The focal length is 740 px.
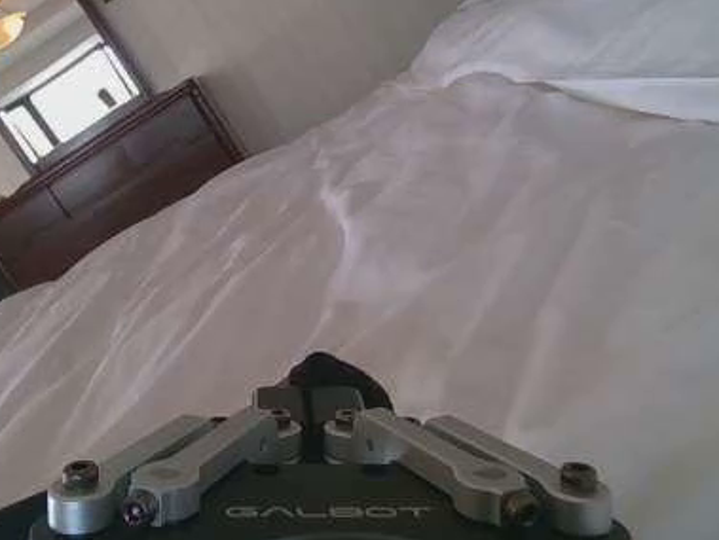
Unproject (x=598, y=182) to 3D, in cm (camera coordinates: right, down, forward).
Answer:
(13.4, -5.0, 43.8)

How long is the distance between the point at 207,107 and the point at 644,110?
8.613ft

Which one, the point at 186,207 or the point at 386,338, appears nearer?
the point at 386,338

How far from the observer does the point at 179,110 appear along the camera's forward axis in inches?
115.80

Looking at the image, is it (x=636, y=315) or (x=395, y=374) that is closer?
(x=636, y=315)

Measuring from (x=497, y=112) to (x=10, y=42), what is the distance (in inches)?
123.58

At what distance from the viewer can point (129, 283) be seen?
1008 millimetres

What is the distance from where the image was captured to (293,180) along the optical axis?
110.0 cm

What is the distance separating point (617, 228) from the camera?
1.263ft

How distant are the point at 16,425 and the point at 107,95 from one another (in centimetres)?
294.2

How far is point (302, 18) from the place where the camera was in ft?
11.065

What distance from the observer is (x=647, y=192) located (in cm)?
40.0

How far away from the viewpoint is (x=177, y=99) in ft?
9.597

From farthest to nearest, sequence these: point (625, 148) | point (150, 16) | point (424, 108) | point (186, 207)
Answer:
point (150, 16) → point (186, 207) → point (424, 108) → point (625, 148)

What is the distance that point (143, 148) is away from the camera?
296.3cm

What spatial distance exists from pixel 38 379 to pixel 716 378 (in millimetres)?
691

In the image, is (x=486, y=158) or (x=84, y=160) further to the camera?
(x=84, y=160)

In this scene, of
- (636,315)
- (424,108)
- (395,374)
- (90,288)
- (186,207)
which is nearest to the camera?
(636,315)

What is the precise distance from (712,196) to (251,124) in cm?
324.2

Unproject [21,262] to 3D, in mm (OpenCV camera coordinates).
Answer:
(-1435, -29, 3022)

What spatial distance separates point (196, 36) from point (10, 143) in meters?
0.998

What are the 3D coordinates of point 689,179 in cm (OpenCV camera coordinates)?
(16.4, -4.6, 39.2)

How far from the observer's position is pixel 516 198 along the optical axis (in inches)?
19.78
